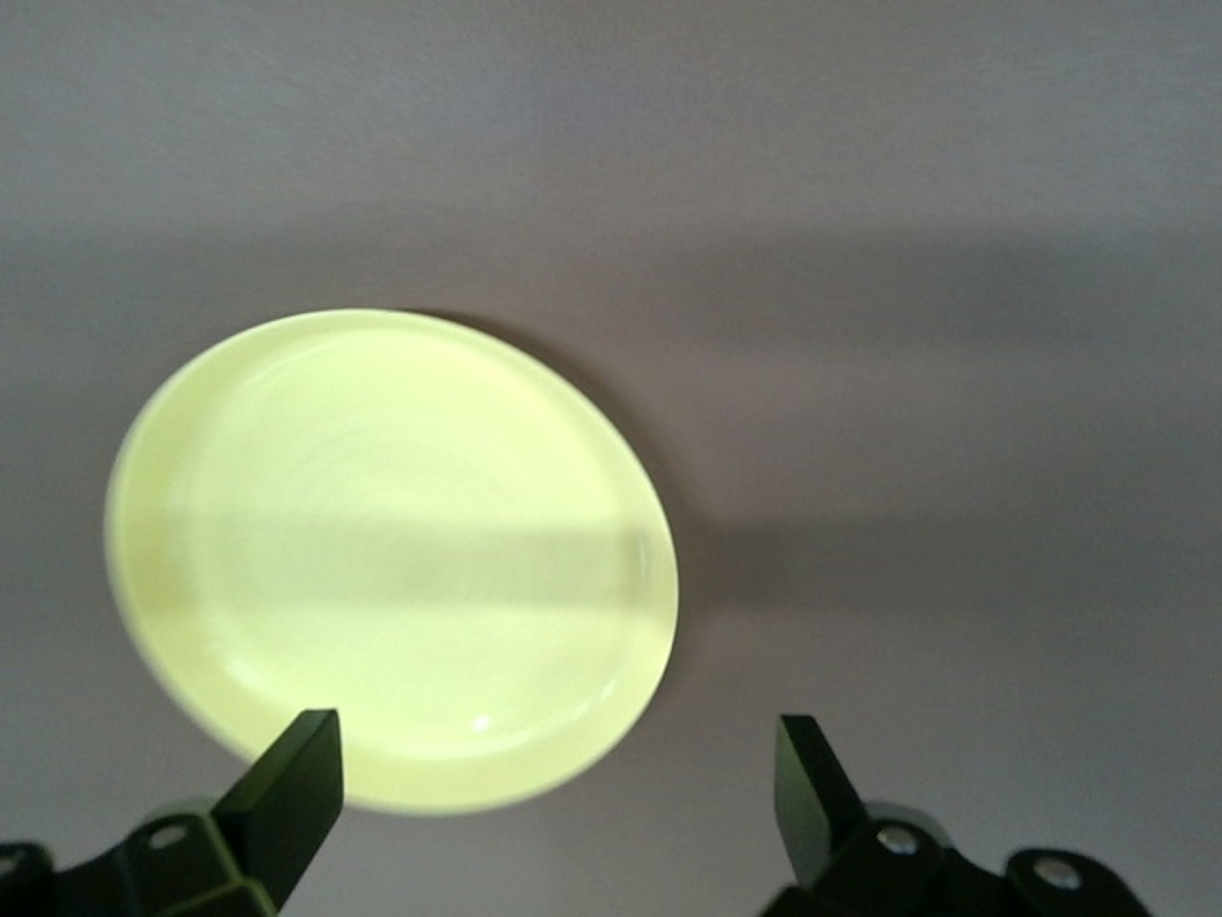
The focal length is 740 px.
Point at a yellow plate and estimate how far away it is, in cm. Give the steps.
Position in the image: (382, 553)
Edges: (120, 448), (664, 668)
Span in the image = sqrt((664 - 120)**2 + (668 - 448)**2) = 587 px
True span ~ 19.0 cm
Depth = focal length * true span / span in the image = 740 * 19.0 / 587 = 24.0 cm
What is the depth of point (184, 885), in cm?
9.5
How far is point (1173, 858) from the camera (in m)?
0.283
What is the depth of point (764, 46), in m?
0.200
